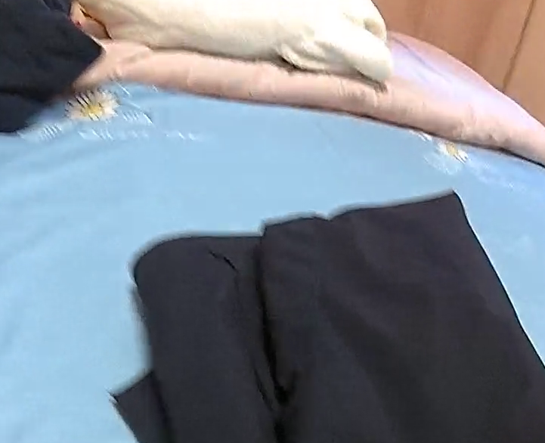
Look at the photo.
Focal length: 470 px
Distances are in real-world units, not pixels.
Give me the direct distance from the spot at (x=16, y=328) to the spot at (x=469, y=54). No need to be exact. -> 174 centimetres
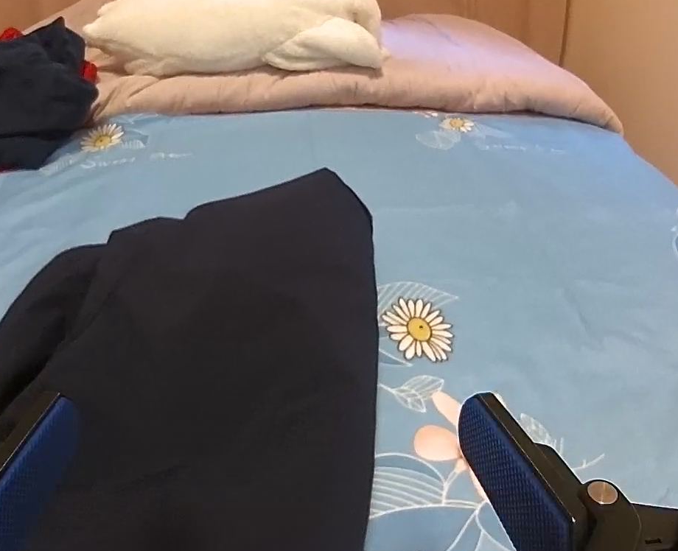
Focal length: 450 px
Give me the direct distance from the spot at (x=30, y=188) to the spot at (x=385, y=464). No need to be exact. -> 60 centimetres
